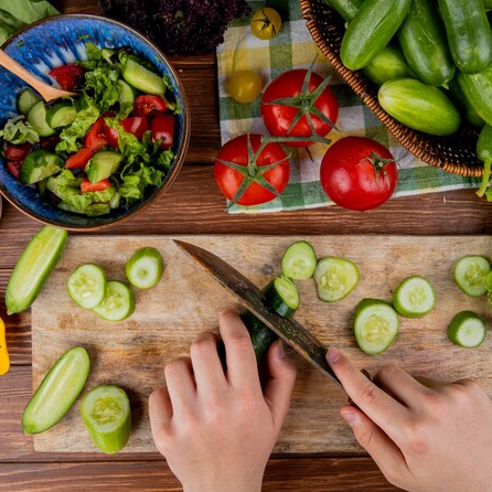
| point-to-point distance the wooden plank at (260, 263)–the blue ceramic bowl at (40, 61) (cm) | 25.0 |
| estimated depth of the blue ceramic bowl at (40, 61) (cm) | 73.5 |
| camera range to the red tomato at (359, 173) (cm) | 72.1 |
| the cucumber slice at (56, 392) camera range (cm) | 77.0 |
